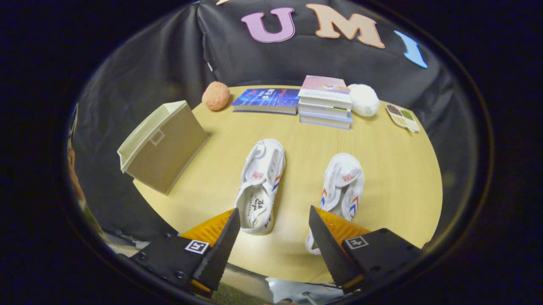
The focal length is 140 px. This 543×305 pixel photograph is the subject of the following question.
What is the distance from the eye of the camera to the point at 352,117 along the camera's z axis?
1.327ft

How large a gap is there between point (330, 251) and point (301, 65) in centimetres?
82.1

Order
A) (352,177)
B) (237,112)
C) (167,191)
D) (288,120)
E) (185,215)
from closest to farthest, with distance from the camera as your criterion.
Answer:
(352,177), (185,215), (167,191), (288,120), (237,112)

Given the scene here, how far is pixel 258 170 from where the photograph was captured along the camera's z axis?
10.15 inches

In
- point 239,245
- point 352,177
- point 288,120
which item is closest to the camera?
point 352,177

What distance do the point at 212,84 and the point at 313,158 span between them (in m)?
0.586

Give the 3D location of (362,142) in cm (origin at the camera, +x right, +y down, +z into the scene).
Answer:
(24.6, -4.8, 33.3)

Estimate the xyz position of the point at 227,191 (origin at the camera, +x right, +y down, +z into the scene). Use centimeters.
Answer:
(-10.9, 8.8, 29.9)

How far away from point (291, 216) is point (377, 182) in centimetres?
21.6

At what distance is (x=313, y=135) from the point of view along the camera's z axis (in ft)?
1.226

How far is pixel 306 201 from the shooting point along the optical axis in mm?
264

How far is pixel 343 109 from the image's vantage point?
0.342 meters

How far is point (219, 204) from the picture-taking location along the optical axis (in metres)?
0.280

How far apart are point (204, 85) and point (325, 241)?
3.383 feet

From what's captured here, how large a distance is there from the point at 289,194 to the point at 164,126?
346 millimetres

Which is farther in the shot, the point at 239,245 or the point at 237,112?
the point at 237,112

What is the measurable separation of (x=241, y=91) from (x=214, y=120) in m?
0.300

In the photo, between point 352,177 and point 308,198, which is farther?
point 308,198

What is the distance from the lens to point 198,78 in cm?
65.0

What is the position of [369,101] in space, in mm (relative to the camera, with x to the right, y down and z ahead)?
(300, -207, 330)

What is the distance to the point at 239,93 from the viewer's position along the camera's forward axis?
0.638 metres

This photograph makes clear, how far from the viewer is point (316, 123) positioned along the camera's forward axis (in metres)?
0.405

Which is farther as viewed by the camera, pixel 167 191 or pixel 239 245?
pixel 167 191
